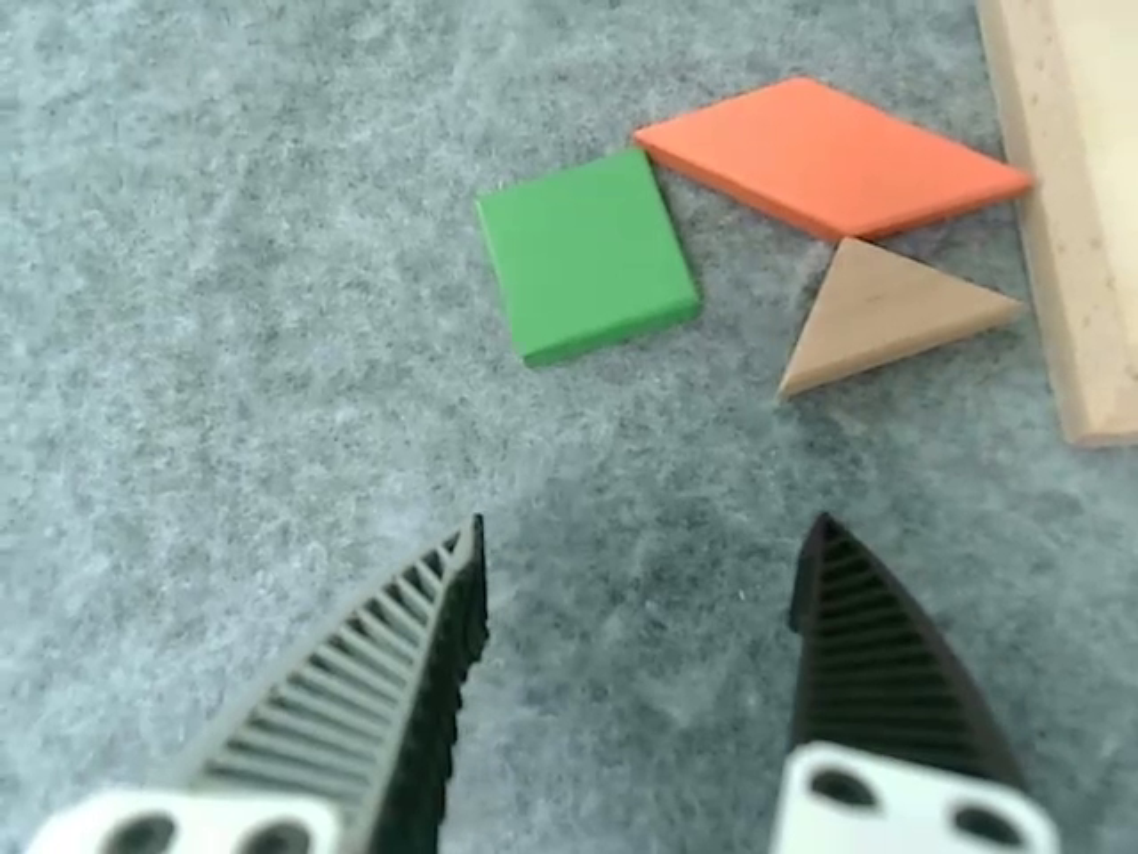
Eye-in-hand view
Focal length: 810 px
Could you tell me the width of the green square at (587, 255) (millimeters)? Roughly is fine. Tell me briefly.

Maybe 33 mm.

How far into the scene is the green square at (587, 255), counting from the camera (millimeters)? Roughly is fine. Tell me briefly.

About 143 mm from the camera.

